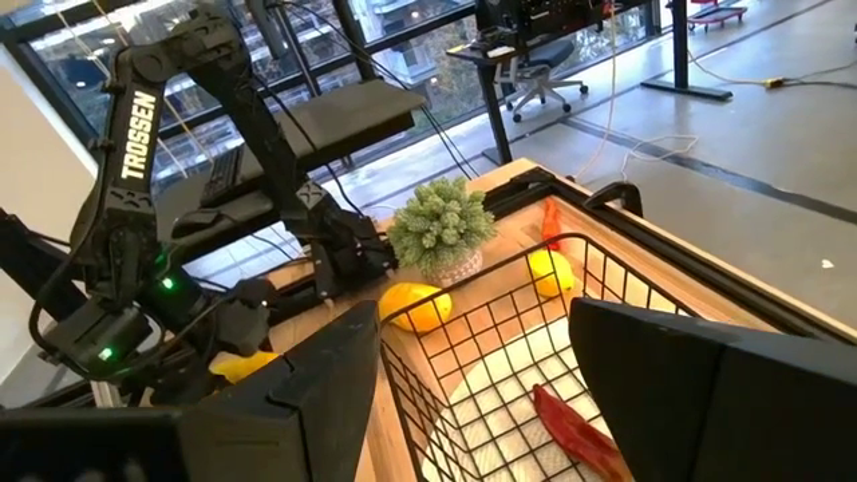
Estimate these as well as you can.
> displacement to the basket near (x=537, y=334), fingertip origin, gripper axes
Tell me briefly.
Go 105 mm to the right, 219 mm down and 331 mm forward.
